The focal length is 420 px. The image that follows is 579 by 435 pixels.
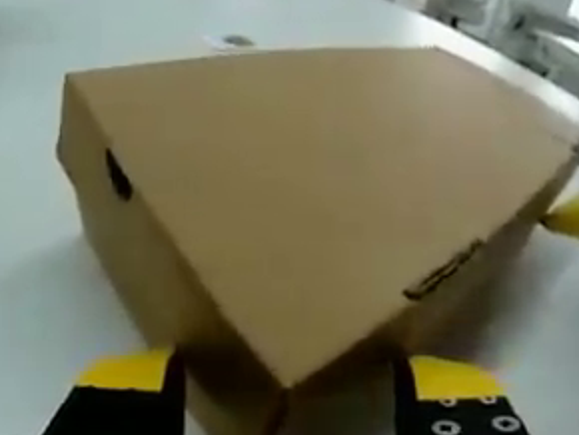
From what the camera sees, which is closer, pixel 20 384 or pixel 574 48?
pixel 20 384

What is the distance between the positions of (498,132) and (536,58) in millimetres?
4542

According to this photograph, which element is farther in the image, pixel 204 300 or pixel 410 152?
pixel 410 152

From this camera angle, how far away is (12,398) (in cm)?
13.6

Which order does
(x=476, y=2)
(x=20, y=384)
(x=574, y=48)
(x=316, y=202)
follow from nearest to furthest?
(x=316, y=202) → (x=20, y=384) → (x=574, y=48) → (x=476, y=2)

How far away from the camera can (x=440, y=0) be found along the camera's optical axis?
3985mm

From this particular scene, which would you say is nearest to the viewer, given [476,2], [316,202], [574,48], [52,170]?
[316,202]

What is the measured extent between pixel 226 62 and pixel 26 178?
0.519 ft

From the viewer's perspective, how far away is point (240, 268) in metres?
0.099

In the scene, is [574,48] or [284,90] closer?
[284,90]

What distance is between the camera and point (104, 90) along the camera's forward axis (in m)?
0.147

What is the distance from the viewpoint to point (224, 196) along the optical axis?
0.116m

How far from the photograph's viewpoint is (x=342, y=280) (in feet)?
0.332

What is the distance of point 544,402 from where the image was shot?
0.184 metres

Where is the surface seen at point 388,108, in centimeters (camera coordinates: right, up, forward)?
(4.5, 4.8, 18.2)

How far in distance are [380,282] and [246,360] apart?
1.48 inches

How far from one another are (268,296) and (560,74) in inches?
94.98

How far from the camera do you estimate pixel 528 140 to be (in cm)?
19.0

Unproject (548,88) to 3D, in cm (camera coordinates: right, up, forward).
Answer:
(54.4, 25.2, 73.5)

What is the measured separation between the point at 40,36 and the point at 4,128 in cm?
22.9

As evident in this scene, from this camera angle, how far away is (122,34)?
0.464m

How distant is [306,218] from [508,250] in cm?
10.2

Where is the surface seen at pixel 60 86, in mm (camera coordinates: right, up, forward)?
(-212, 114, 335)
